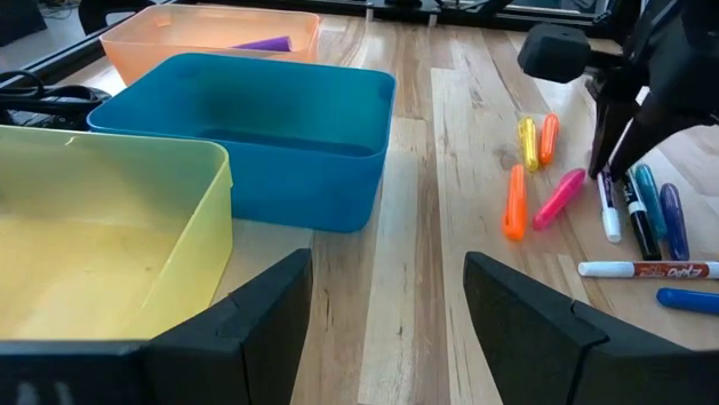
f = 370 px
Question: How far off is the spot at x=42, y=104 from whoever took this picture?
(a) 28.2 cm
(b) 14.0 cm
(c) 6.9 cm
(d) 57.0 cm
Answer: a

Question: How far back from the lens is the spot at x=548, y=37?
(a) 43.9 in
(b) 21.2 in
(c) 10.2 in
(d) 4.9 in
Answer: c

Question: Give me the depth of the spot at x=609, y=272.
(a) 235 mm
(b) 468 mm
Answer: a

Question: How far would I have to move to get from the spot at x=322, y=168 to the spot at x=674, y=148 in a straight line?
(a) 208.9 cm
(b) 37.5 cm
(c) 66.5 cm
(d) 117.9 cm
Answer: b

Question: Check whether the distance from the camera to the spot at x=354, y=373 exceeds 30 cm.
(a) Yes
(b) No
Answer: b

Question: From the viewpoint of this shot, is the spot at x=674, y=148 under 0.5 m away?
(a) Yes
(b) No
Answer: a

